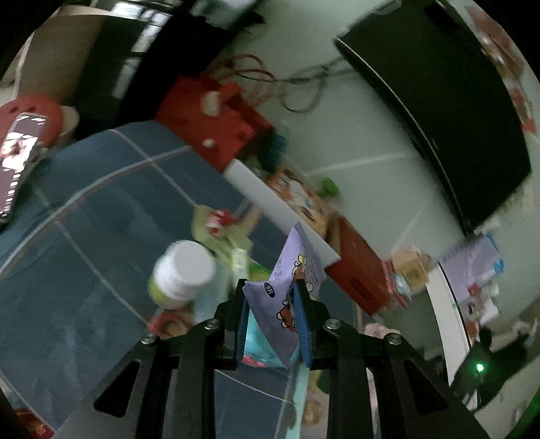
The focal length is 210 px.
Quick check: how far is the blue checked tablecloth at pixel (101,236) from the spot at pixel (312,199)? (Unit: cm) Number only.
60.4
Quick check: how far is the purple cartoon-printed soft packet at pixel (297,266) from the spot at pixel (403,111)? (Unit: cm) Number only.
60.2
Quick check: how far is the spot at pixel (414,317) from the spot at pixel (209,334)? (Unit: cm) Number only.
159.0
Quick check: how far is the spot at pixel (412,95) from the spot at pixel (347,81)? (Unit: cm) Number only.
25.0
